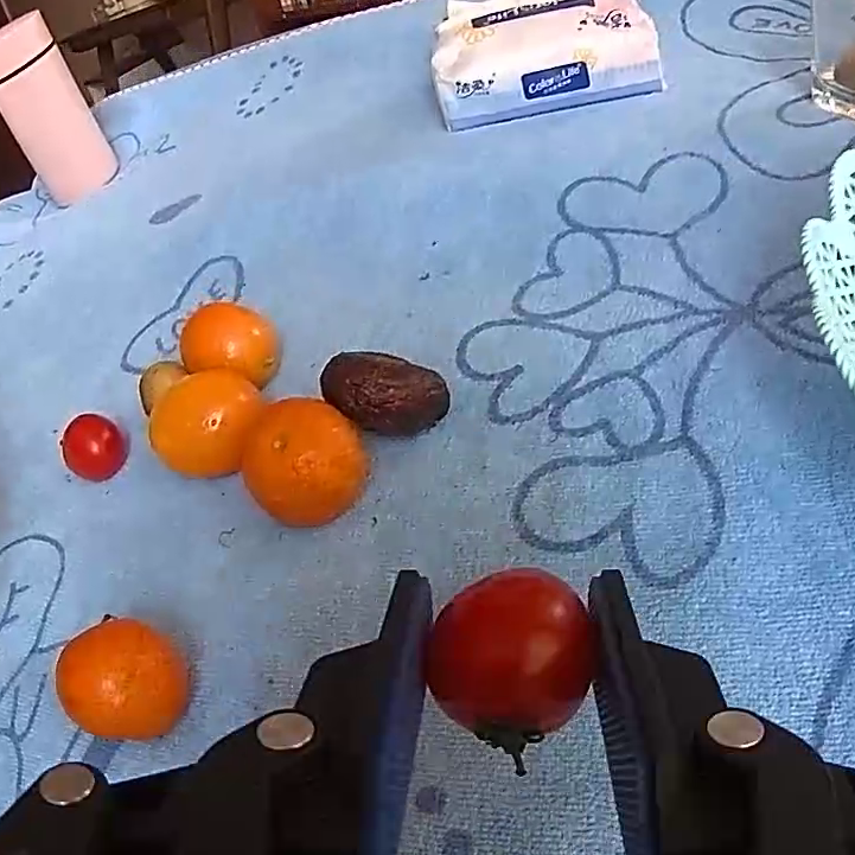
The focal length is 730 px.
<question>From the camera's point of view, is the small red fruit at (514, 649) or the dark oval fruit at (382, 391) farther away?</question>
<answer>The dark oval fruit</answer>
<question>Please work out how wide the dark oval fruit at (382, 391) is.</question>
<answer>2.5 centimeters</answer>
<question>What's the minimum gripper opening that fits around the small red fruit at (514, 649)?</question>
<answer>2.6 centimeters</answer>
